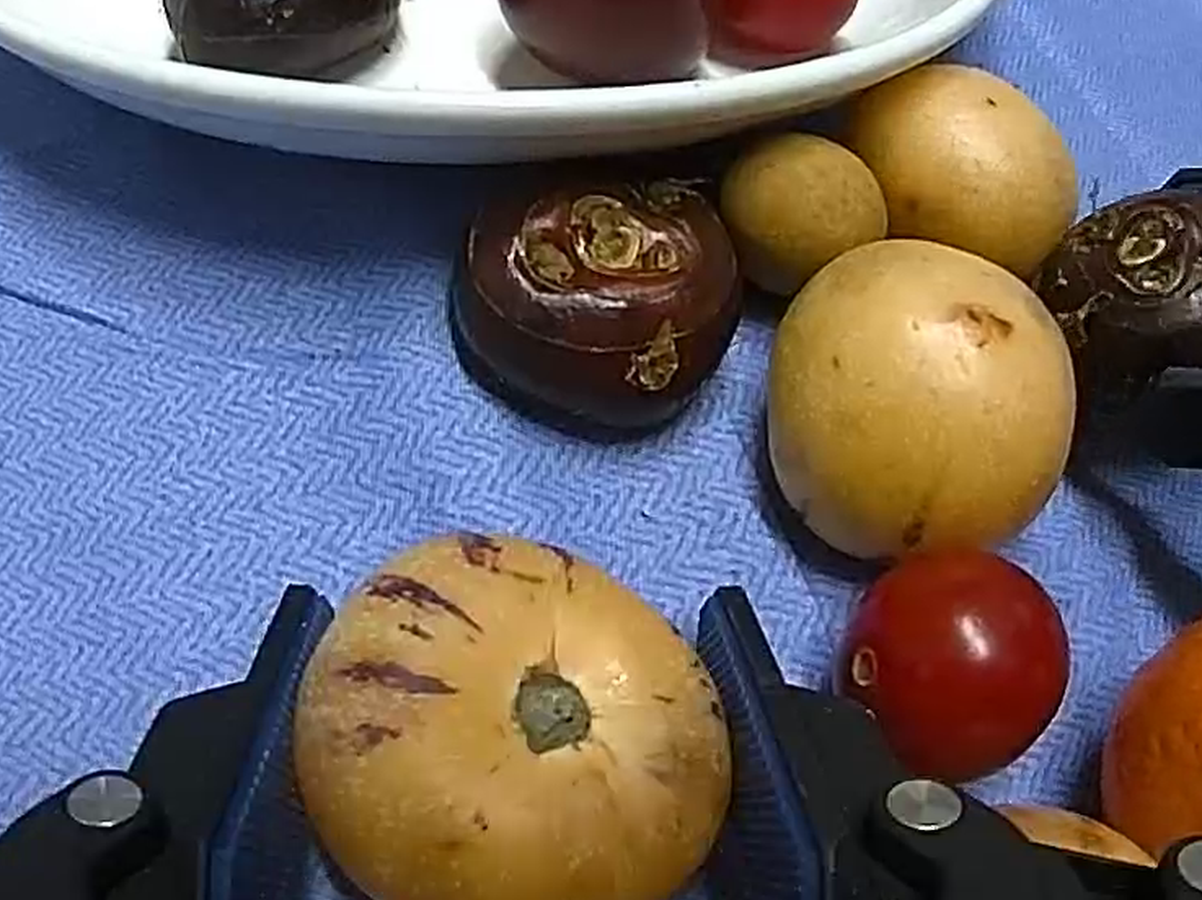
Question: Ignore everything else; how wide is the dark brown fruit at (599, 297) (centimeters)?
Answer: The real-world width of the dark brown fruit at (599, 297) is close to 4.0 cm.

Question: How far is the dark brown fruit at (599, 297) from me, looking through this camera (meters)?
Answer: The dark brown fruit at (599, 297) has a depth from the camera of 0.136 m.

